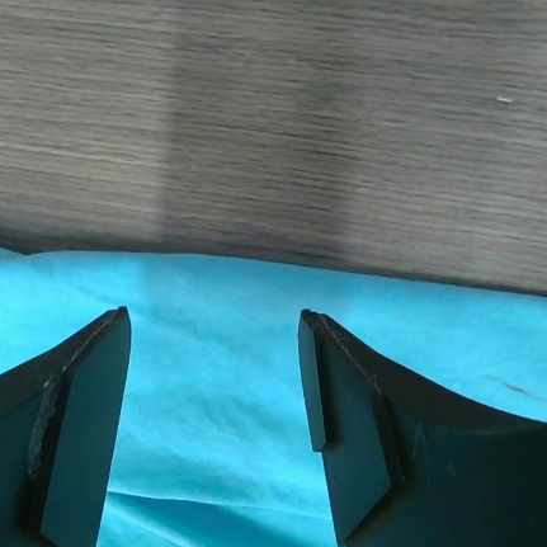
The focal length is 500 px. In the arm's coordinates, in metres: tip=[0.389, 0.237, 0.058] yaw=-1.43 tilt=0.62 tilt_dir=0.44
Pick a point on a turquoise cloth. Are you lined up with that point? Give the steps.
Turquoise cloth: pixel (217, 484)
Spot straight below the gripper: (234, 288)
Offset right in the picture ≈ -0.007 m
Offset up in the picture ≈ -0.091 m
Picture right, in the arm's axes = (cos(yaw), sin(yaw)) = (cos(-1.43), sin(-1.43)) = (0.140, -0.990)
Picture up, in the arm's axes = (-sin(yaw), cos(yaw)) = (0.990, 0.140)
Move = offset right × picture right + offset up × picture up = -0.007 × (0.140, -0.990) + (-0.091) × (0.990, 0.140) = (-0.091, -0.006) m
Target = tip + move = (0.389, 0.237) + (-0.091, -0.006) = (0.298, 0.231) m
Distance to move = √((-0.091)² + (-0.006)²) = 0.091 m
Lined up (within 0.02 m)? 0.091 ≥ 0.02, so no
